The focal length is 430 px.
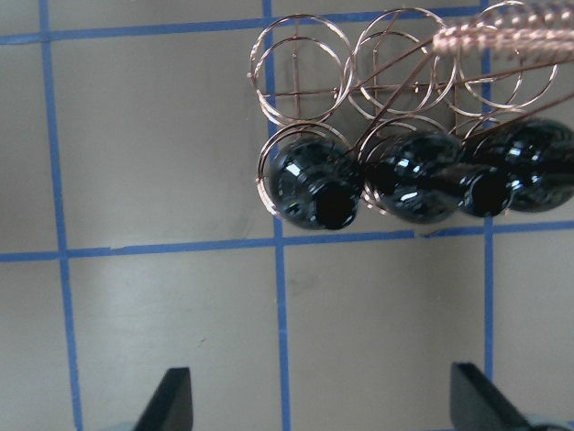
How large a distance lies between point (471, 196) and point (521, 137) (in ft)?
0.415

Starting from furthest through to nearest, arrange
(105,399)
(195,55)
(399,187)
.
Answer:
(105,399), (195,55), (399,187)

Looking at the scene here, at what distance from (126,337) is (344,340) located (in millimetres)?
249

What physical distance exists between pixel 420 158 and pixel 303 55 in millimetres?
217

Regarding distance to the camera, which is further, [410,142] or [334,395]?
[334,395]

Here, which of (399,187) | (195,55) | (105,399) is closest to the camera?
(399,187)

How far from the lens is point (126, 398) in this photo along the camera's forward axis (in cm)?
49.4

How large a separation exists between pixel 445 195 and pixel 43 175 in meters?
0.424

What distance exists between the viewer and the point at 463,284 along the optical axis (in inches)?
19.12

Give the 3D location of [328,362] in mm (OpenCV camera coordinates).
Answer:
(48, 170, 492)

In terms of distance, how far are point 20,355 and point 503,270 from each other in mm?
563

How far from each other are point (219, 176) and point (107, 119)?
136 mm

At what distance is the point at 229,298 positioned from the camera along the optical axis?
485 millimetres

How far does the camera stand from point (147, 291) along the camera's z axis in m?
0.484

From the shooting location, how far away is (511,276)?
1.592 feet

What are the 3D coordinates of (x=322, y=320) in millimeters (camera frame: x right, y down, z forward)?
(40, 120, 488)

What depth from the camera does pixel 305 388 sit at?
1.622 feet

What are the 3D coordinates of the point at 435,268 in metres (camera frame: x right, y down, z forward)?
(0.168, 0.060, 0.484)

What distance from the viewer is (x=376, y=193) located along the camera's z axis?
34.0cm

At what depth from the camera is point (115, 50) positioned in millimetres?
460

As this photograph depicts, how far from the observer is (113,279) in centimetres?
48.2

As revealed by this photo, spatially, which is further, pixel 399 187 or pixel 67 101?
pixel 67 101

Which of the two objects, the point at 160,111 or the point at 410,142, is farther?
the point at 160,111
